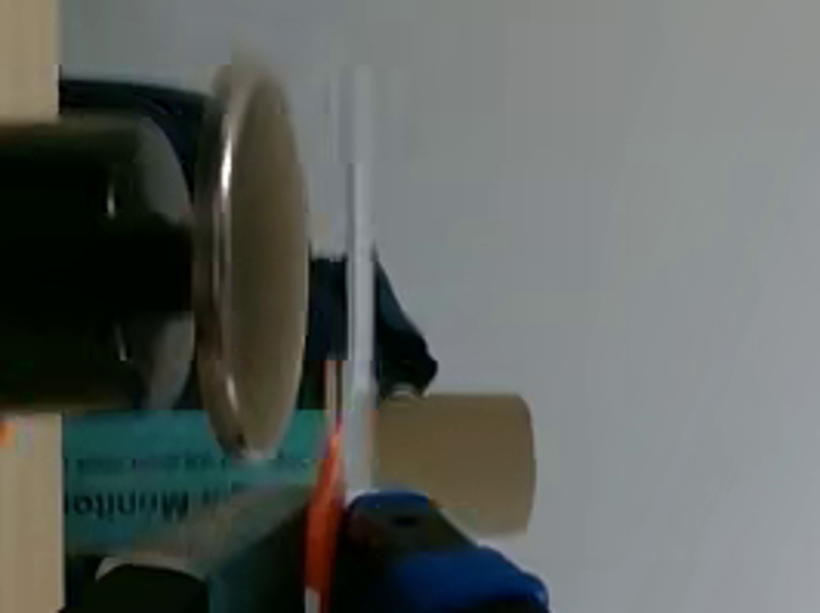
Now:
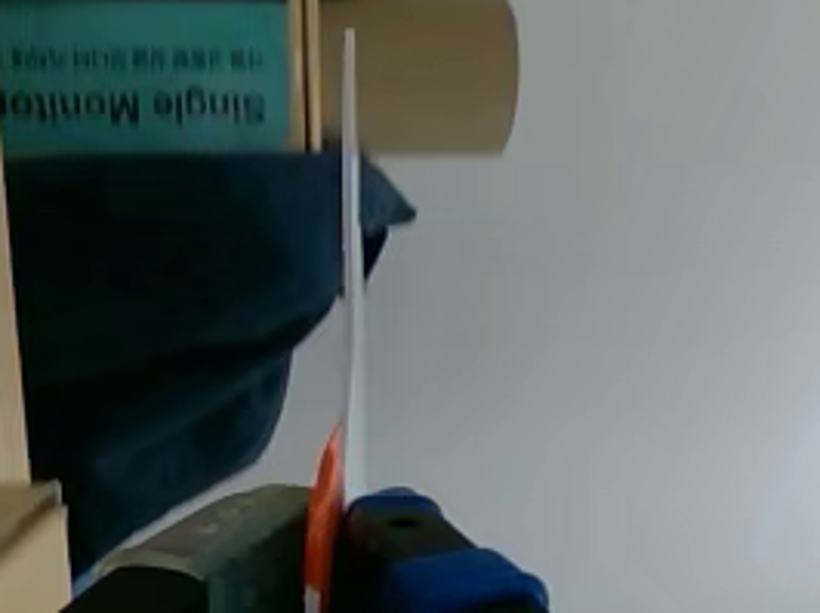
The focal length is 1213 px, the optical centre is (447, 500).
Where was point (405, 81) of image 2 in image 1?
[431, 473]
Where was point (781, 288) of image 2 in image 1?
out of view
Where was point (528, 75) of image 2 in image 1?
[546, 445]
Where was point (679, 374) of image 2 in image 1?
out of view
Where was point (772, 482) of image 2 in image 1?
out of view
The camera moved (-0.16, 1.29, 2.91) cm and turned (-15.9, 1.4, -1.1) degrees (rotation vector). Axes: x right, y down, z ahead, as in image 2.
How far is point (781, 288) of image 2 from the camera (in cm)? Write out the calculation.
Same point in image 1: out of view, so can't triangulate
Estimated depth ≈ 135.6 cm
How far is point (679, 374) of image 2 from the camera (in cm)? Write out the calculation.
Same point in image 1: out of view, so can't triangulate
Estimated depth ≈ 151.5 cm
